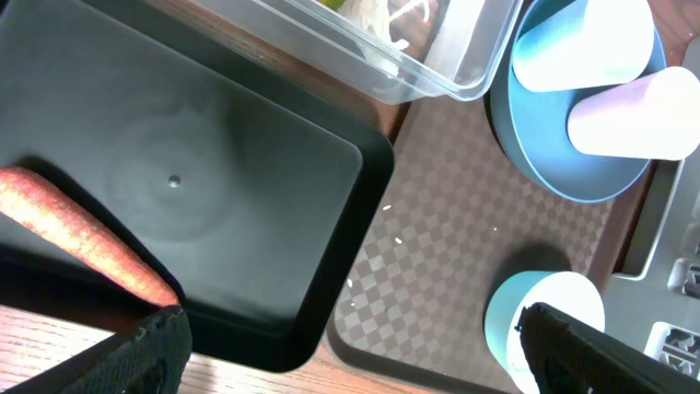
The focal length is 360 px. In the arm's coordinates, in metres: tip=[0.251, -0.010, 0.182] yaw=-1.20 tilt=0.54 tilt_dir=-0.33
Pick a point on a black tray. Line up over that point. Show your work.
Black tray: pixel (220, 165)
Going straight down, the gripper lands at: (261, 228)
Offset right in the image ~ -0.030 m
Offset up in the image ~ 0.047 m
Image right, in the arm's axes = (cos(yaw), sin(yaw)) = (cos(-1.20), sin(-1.20)) = (0.362, -0.932)
Image up, in the arm's axes = (-sin(yaw), cos(yaw)) = (0.932, 0.362)
Move = offset right * image right + offset up * image up = -0.030 * (0.362, -0.932) + 0.047 * (0.932, 0.362) = (0.033, 0.045) m
New position = tip + move = (0.251, -0.010) + (0.033, 0.045) = (0.284, 0.035) m
Distance to move = sqrt(0.033**2 + 0.045**2) = 0.056 m
Lined up to begin with (within 0.02 m)? 0.056 >= 0.02, so no
